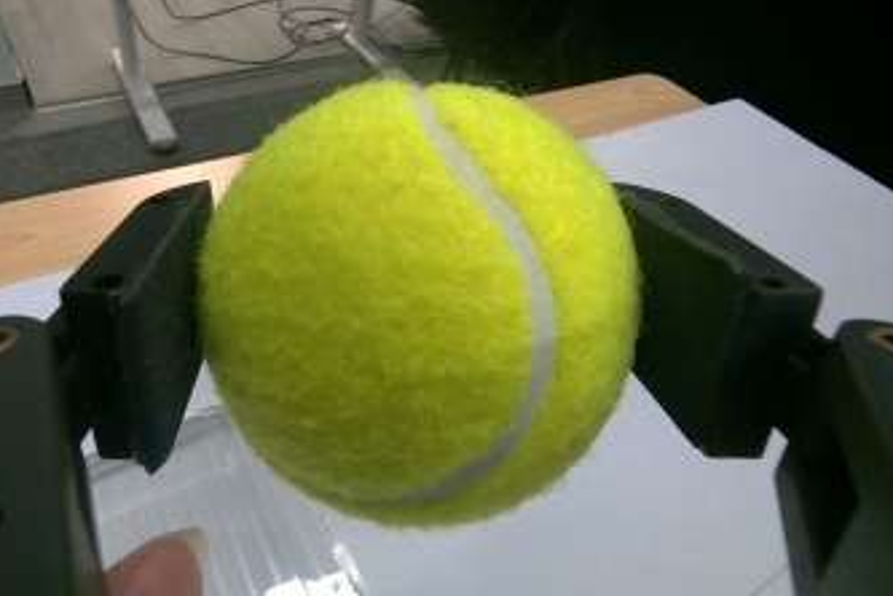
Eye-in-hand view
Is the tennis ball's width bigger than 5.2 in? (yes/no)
No
